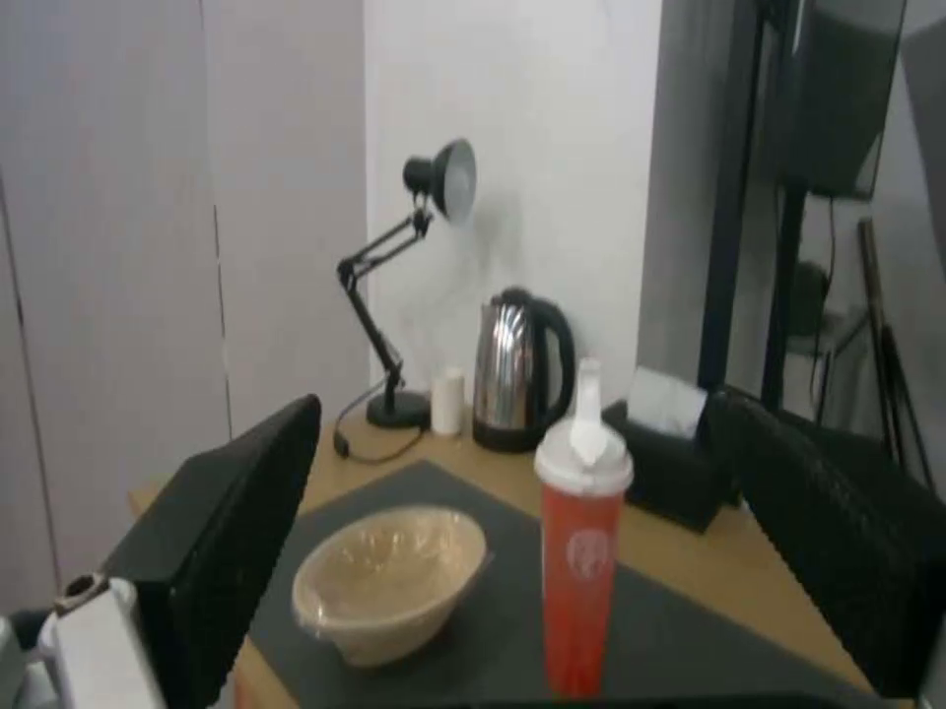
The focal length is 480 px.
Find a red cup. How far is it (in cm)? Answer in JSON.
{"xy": [583, 552], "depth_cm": 42.3}
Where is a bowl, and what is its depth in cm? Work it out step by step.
Position in the image: (390, 580)
Edges: (332, 645), (442, 506)
Size in the image = √((442 − 332)² + (645 − 506)²) = 177 px
Physical size ≈ 19.1 cm
Depth = focal length × physical size ÷ size in the image = 480 × 19.1 ÷ 177 = 51.8 cm
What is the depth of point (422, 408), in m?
1.08
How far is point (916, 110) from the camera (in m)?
1.45
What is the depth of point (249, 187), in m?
1.28
